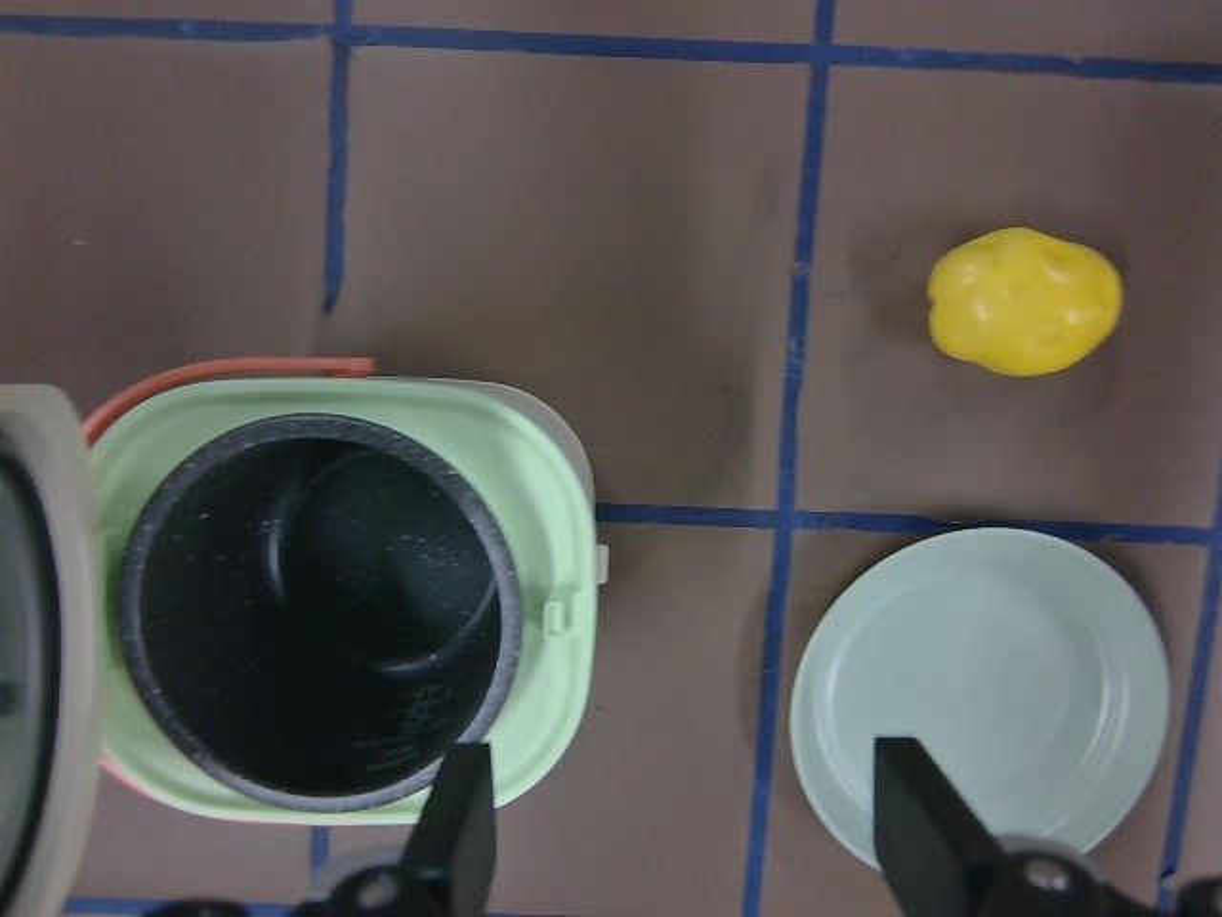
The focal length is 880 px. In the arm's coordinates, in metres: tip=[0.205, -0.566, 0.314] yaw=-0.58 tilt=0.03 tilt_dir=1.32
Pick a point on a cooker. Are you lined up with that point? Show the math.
Cooker: at (337, 595)
Where the gripper would land: (645, 527)
Error right in the picture: about -0.142 m
Error up in the picture: about -0.018 m
Picture right, in the arm's axes = (cos(yaw), sin(yaw)) = (cos(-0.58), sin(-0.58)) = (0.836, -0.548)
Picture up, in the arm's axes = (-sin(yaw), cos(yaw)) = (0.548, 0.836)
Move = error right * picture right + error up * picture up = -0.142 * (0.836, -0.548) + (-0.018) * (0.548, 0.836) = (-0.129, 0.063) m
Target = tip + move = (0.205, -0.566) + (-0.129, 0.063) = (0.076, -0.503) m
Length of the move = sqrt((-0.129)^2 + 0.063^2) = 0.144 m
Lined up (within 0.02 m)? 0.144 >= 0.02, so no
